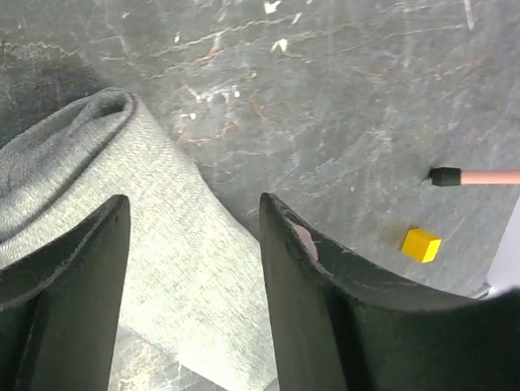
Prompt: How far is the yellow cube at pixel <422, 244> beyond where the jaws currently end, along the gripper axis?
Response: Around 12.7 centimeters to go.

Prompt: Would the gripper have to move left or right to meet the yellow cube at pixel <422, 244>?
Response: Going by the photo, right.

